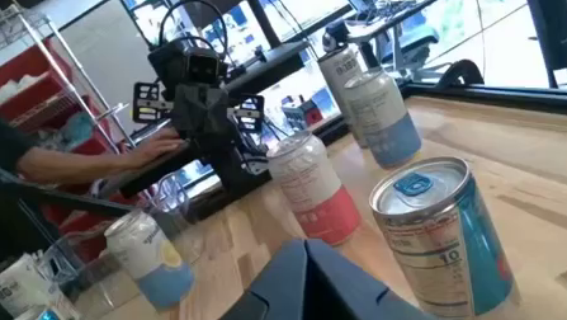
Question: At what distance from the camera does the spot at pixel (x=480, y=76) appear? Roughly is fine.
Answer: 69 cm

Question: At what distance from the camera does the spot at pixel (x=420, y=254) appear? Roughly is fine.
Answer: 20 cm

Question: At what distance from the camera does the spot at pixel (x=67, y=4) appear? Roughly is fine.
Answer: 339 cm

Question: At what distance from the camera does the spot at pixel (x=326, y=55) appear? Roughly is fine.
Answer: 64 cm

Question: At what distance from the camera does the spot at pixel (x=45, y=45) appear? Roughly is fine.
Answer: 238 cm

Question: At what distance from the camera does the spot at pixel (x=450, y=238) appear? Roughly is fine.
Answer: 19 cm

